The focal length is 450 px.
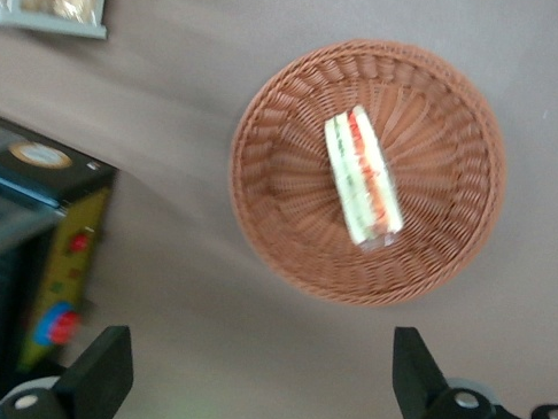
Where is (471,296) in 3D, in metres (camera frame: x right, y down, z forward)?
(0.241, 0.109, 0.550)

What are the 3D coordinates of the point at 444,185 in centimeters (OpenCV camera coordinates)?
(19.0, -2.8, 49.9)

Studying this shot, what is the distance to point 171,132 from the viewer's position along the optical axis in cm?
55.0

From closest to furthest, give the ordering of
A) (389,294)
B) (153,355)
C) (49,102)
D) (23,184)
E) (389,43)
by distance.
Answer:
(389,43) < (23,184) < (389,294) < (49,102) < (153,355)

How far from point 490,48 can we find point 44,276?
547 millimetres

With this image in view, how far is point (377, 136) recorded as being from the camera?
0.488m

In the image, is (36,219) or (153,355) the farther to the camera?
(153,355)

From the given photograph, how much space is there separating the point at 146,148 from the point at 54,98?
130 mm

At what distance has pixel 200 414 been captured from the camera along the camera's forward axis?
67.4 cm

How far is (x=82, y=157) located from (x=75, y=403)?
1.606ft

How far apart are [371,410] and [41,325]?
0.443 metres

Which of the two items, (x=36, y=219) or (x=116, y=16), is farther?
(x=116, y=16)

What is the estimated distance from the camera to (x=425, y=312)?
0.567 metres

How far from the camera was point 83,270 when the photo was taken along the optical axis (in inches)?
23.69

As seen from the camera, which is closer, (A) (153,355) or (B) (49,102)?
(B) (49,102)

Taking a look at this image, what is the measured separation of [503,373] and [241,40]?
0.532 metres

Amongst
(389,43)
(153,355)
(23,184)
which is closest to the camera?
(389,43)

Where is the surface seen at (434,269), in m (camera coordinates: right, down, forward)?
(0.175, 0.067, 0.496)

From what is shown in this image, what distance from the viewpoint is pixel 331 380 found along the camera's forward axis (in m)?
0.620

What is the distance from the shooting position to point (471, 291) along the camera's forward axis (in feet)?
1.796

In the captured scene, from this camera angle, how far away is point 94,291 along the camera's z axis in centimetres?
63.8

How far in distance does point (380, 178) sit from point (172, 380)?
44.3 centimetres

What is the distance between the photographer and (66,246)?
52.2 cm
